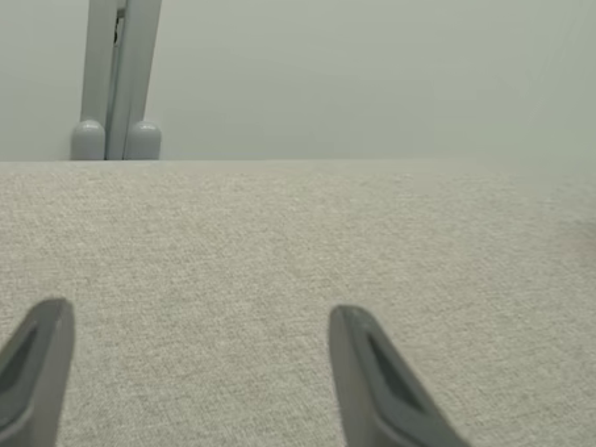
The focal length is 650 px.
If you measured from the camera, would the spot at (584, 427) or the spot at (294, 46) be closer?
a. the spot at (294, 46) b. the spot at (584, 427)
Answer: b
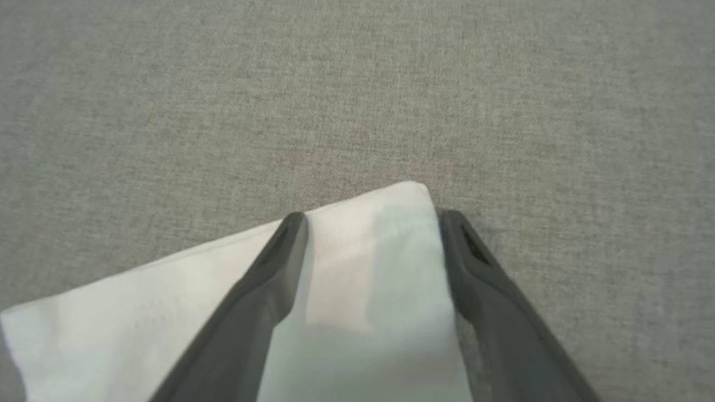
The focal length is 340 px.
If you measured from the camera, would the spot at (250, 312) or the spot at (243, 129) be closer?
a. the spot at (250, 312) b. the spot at (243, 129)
Answer: a
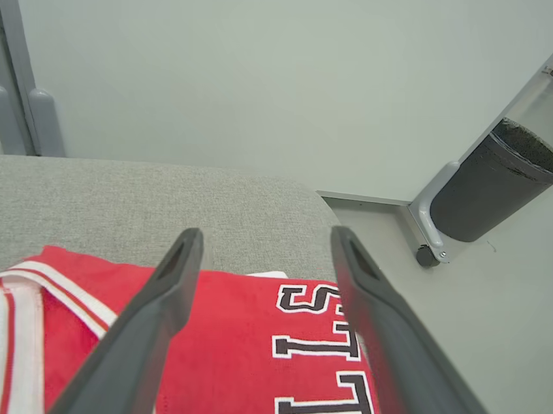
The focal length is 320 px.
If you measured from the camera, would the spot at (317, 234) or the spot at (339, 350) be closer?
a. the spot at (317, 234) b. the spot at (339, 350)
Answer: b
